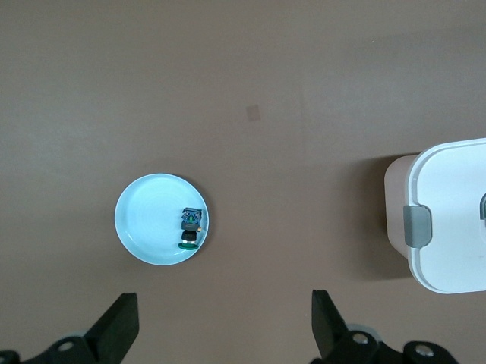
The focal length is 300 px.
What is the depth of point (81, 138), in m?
0.576
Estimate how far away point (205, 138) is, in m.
0.577
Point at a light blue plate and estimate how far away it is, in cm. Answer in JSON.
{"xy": [150, 205], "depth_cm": 59.0}
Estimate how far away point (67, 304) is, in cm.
61.6
